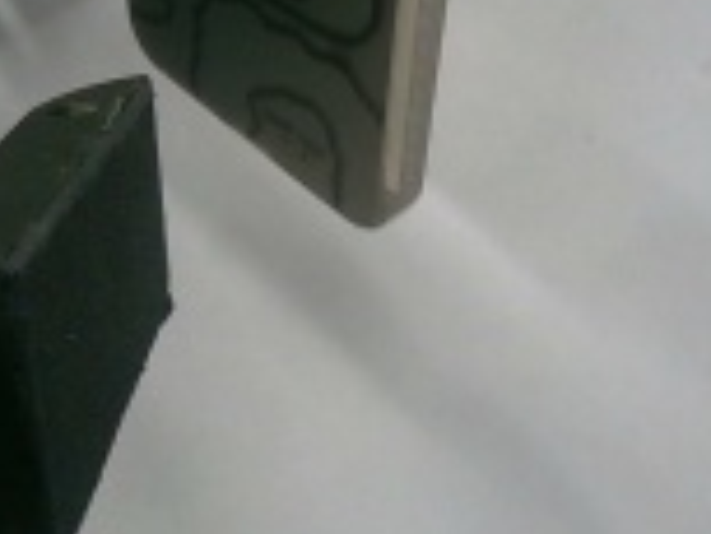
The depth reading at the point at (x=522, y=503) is 20.1 cm.
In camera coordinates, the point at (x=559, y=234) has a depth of 23.0 cm.
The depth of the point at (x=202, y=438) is 23.3 cm.
